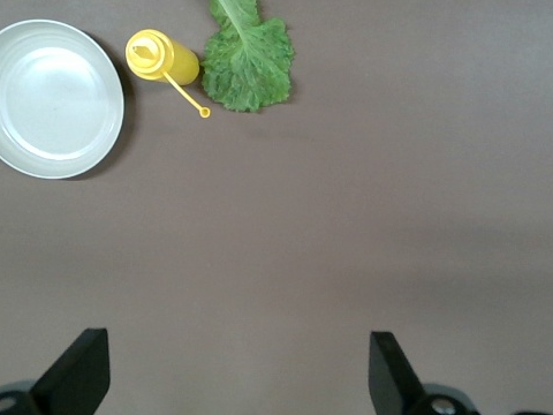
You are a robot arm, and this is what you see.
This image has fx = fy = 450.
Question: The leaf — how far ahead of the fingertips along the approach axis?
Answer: 40.4 centimeters

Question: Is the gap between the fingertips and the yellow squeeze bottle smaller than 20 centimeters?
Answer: no

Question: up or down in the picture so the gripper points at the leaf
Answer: up

